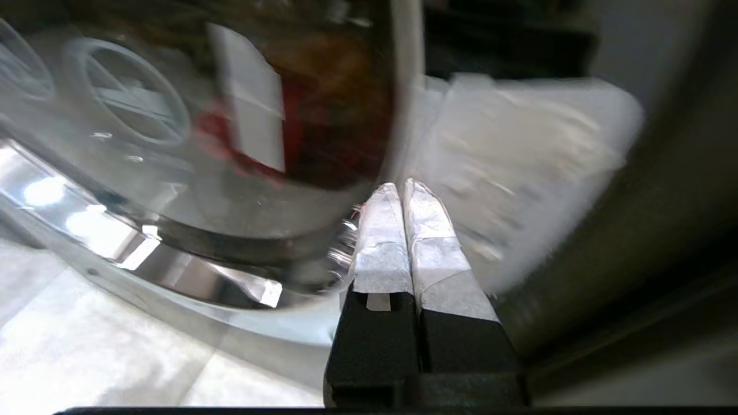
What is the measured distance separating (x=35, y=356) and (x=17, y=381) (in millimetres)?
37

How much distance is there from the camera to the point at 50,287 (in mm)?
661

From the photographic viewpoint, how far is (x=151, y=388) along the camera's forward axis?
23.88 inches

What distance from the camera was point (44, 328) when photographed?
0.618 metres

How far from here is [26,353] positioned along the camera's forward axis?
1.944 ft

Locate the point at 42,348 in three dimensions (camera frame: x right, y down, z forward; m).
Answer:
(-0.551, 0.231, 0.600)

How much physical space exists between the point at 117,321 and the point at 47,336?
0.325ft

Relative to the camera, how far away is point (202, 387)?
2.103ft

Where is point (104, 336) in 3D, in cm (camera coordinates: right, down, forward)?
(-46.6, 22.0, 62.6)

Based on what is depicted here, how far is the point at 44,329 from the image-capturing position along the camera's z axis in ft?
2.024

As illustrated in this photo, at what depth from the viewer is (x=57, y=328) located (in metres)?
0.621

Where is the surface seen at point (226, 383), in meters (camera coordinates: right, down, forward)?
(-0.265, 0.312, 0.654)

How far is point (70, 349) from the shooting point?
1.983 feet

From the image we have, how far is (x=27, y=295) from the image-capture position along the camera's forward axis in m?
0.647
